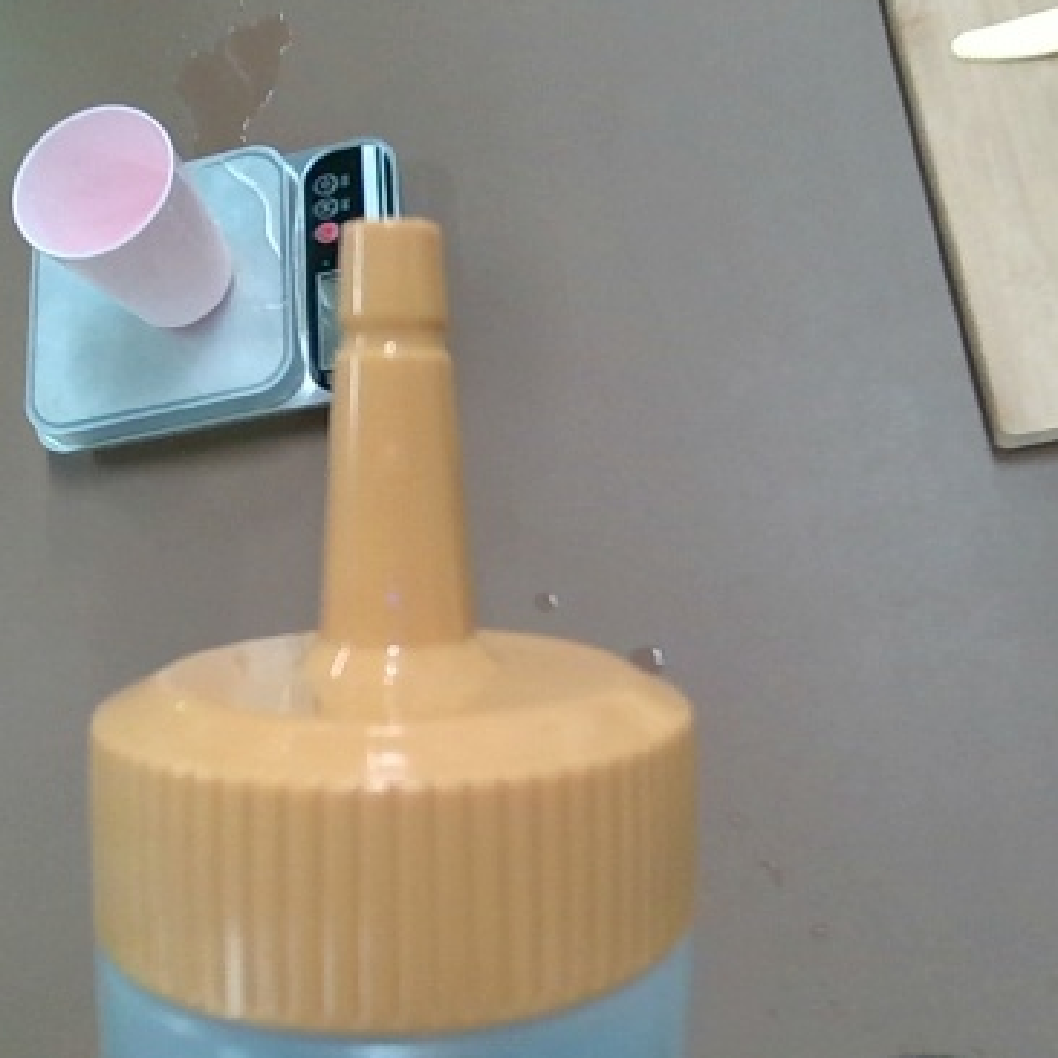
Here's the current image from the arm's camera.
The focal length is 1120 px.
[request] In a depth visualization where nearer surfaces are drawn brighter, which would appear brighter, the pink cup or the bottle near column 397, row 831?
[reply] The bottle.
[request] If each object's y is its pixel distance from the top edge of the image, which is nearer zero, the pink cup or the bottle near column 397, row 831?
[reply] The pink cup.
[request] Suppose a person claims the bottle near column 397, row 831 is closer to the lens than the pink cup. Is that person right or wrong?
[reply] Right.
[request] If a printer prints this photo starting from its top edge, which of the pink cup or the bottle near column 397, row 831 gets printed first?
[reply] The pink cup.
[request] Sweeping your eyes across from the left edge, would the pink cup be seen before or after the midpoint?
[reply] Before.
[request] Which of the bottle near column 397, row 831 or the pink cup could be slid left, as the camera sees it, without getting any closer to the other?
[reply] The pink cup.
